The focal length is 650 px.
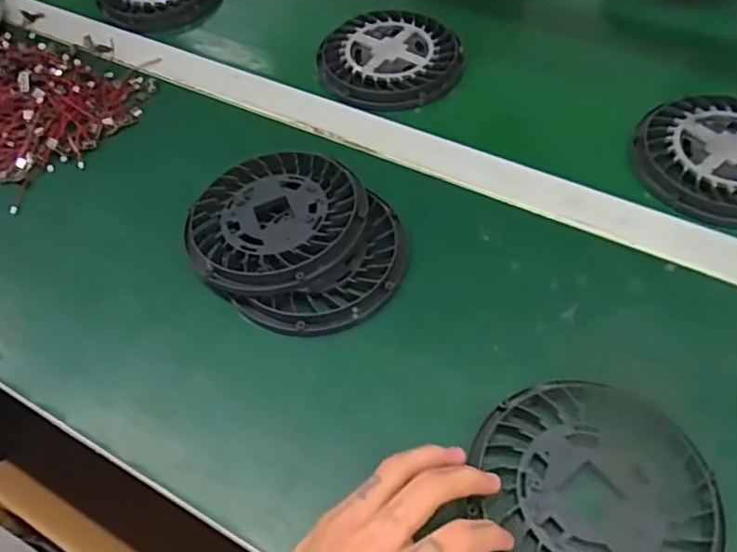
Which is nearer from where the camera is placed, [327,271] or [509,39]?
[327,271]

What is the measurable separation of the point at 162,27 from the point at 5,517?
60.4 centimetres

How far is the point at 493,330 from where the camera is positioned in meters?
0.434

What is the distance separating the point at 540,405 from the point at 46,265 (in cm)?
38.9

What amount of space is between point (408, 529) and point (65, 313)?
0.316m

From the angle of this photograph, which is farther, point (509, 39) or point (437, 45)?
point (509, 39)

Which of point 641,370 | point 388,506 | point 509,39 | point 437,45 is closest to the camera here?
point 388,506

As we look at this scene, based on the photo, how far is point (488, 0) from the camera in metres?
1.265

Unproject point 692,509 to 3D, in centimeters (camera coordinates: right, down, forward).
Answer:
(17.1, 12.4, 35.3)

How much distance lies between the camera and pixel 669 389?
410 millimetres

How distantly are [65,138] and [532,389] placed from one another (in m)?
0.441

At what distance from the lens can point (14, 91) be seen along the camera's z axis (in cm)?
58.8

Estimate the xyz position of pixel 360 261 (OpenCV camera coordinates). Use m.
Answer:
(-0.006, -0.010, 0.460)

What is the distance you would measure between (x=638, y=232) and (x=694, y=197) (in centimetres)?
5.5

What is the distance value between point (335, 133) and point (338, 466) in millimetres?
291

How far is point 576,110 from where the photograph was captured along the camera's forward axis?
1082mm

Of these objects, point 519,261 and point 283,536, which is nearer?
point 283,536

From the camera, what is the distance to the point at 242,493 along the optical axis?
0.381 m

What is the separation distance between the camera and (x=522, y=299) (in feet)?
1.466

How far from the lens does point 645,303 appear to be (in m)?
0.444

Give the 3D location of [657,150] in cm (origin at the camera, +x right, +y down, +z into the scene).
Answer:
(22.4, -9.8, 51.3)

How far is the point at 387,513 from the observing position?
0.315 m

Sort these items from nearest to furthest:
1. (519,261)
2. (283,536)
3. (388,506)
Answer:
(388,506), (283,536), (519,261)
